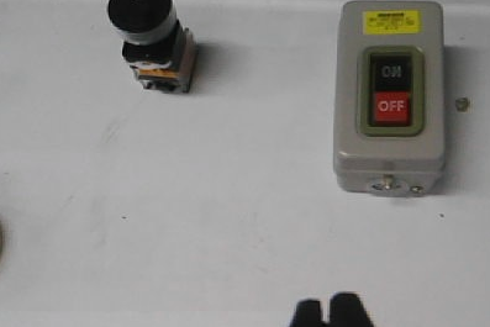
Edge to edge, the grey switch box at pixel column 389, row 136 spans 5.6 centimeters.
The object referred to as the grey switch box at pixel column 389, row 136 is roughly 10.9 centimeters long.
